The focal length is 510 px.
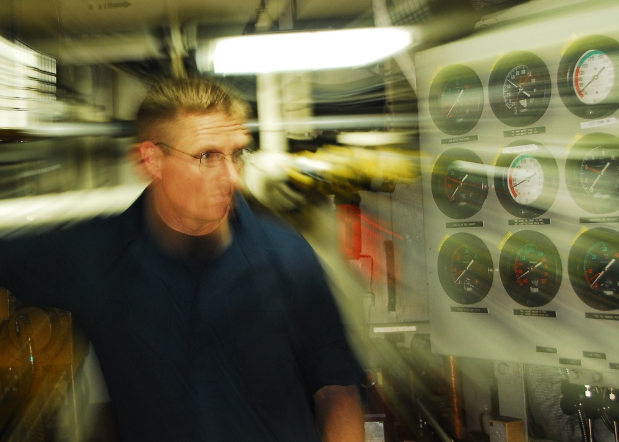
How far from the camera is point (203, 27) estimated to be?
3.41 metres

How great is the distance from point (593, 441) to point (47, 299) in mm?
2302

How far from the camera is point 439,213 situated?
102 inches

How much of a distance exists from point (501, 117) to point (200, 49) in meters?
2.02

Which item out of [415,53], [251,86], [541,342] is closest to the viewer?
[541,342]

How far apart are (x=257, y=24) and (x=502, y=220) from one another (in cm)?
205

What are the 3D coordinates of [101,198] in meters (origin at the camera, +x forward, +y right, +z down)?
(3.49, -1.42, -0.15)

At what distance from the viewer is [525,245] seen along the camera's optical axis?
230 centimetres

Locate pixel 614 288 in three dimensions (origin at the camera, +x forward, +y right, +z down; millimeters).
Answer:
(2008, 1195, 265)

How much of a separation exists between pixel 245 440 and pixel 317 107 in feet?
6.56

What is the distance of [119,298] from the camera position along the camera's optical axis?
176cm

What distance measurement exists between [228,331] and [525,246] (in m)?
1.38

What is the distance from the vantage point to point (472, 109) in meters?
2.45

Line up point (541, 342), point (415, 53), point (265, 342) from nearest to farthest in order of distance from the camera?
point (265, 342)
point (541, 342)
point (415, 53)

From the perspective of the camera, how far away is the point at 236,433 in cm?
168

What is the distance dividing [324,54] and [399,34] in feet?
1.29

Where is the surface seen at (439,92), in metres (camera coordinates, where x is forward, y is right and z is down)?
(2.59, 0.66, -0.65)

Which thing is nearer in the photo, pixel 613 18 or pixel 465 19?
pixel 613 18

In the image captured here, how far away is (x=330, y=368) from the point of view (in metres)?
1.73

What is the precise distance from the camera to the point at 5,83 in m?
2.28

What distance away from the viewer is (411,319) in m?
3.14

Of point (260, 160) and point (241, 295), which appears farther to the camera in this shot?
point (260, 160)

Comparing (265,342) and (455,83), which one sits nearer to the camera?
(265,342)
